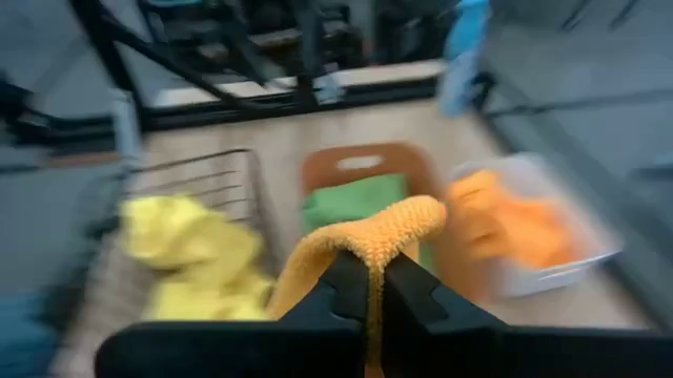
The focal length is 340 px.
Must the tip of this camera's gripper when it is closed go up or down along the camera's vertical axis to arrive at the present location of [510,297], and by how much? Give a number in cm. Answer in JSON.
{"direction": "down", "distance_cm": 12.5}

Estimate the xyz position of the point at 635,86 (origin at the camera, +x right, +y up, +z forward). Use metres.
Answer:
(2.063, 0.722, 2.348)

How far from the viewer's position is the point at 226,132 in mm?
743

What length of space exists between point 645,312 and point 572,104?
2264mm

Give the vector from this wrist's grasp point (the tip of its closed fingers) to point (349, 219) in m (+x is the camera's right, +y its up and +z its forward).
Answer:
(0.005, -0.020, 0.344)

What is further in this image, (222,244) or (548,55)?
(548,55)

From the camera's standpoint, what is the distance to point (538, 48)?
2778 millimetres

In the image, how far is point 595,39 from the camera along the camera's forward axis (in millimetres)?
2861

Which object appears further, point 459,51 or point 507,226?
point 459,51

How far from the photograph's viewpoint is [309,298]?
0.215 feet

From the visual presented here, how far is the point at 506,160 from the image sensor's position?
1.757 feet

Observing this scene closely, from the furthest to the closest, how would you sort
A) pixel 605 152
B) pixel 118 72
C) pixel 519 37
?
pixel 519 37
pixel 605 152
pixel 118 72

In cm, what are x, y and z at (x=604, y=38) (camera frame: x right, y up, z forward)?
(225.7, 129.3, 287.2)

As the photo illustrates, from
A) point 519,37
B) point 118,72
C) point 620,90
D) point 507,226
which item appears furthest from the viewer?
point 519,37

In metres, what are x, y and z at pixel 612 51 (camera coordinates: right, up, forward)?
(2.194, 1.109, 2.706)

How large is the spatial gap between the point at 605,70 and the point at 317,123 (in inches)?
109.14

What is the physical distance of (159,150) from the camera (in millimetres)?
707

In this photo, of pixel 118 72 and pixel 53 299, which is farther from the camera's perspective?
pixel 118 72

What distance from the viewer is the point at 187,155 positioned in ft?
2.272

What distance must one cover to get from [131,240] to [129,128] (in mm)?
333

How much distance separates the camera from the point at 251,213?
0.578 m

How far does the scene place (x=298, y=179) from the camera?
63.4 centimetres

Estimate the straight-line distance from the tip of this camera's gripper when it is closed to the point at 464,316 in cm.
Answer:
5.1

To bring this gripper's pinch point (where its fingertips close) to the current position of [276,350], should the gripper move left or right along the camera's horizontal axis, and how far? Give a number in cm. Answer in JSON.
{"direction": "left", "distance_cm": 1.7}

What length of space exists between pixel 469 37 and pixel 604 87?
237.4 cm

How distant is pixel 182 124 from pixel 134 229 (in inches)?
15.02

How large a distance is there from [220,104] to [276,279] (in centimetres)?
47.4
